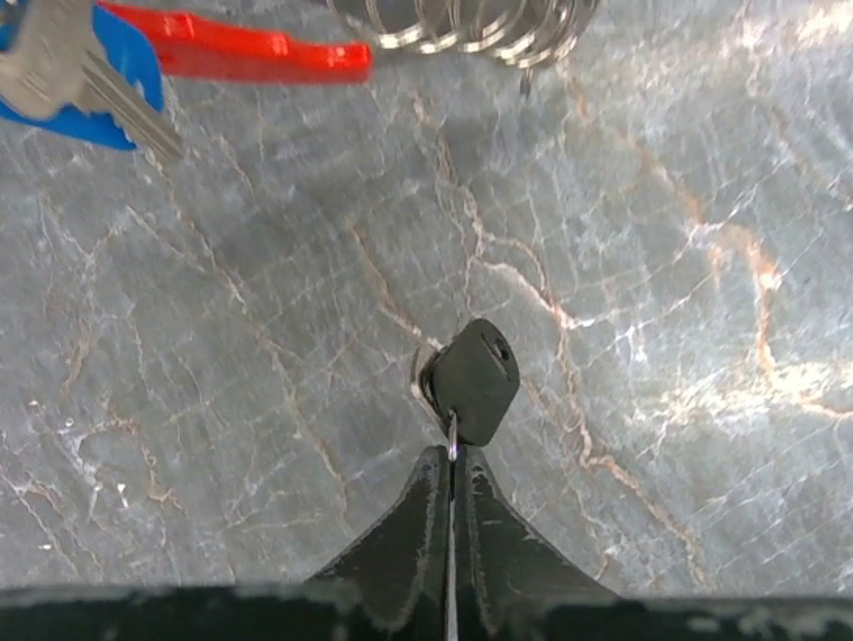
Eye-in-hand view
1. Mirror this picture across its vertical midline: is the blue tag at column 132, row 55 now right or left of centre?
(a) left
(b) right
b
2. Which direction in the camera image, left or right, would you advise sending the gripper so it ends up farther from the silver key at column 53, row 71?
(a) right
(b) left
a
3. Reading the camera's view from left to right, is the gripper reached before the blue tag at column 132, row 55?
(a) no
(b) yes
a
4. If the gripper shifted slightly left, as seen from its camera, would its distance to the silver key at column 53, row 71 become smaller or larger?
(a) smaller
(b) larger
a
